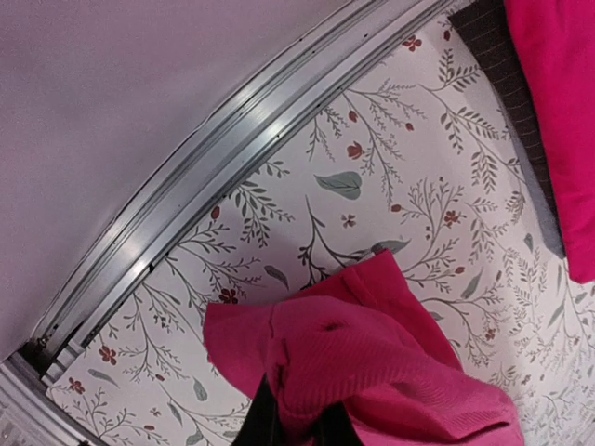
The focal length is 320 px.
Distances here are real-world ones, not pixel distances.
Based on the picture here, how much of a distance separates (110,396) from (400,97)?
35.2 cm

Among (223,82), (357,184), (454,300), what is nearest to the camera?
(223,82)

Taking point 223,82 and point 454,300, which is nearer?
point 223,82

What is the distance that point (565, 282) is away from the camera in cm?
26.7

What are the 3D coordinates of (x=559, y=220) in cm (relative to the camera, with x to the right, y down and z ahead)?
(22.2, 0.2, 20.3)

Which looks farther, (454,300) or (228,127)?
(454,300)

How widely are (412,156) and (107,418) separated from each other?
360mm

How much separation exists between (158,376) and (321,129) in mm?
234

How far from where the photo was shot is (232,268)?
0.218m

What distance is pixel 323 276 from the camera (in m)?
0.227

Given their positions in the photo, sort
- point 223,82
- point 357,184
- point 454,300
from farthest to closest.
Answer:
point 454,300 > point 357,184 > point 223,82

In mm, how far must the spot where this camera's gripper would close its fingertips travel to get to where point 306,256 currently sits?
132

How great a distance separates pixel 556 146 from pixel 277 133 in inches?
7.93

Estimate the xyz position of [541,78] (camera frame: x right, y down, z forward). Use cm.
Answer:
(15.4, -8.8, 14.3)

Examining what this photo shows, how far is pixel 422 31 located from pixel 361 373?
0.798 ft

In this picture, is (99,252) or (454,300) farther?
(454,300)

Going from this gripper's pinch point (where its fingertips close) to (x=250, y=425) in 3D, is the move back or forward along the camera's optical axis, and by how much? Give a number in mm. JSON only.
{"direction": "back", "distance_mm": 32}

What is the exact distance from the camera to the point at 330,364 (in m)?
0.076

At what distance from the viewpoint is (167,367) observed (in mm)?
225

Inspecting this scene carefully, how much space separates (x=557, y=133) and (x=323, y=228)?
0.604ft

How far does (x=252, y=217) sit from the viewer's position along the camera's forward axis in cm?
21.5

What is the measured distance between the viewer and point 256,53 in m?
0.195

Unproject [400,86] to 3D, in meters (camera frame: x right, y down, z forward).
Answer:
(0.077, -0.097, 0.211)

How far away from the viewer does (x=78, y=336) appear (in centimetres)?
21.8

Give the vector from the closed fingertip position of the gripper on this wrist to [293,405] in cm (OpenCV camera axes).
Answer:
(-0.1, -0.6, -2.5)

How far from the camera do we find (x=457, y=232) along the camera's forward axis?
0.774 ft

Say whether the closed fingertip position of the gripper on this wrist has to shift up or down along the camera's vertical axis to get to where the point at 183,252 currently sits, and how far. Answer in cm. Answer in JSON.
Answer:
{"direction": "up", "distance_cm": 2.8}
